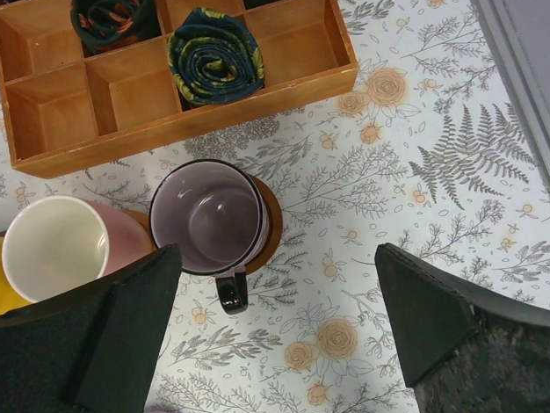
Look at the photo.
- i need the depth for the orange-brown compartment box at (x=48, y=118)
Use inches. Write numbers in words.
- Fifteen inches
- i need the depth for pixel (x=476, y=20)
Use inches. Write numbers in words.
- Fifteen inches
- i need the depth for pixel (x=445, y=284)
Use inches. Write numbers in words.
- Four inches
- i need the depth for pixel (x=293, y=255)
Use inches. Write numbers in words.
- Fourteen inches
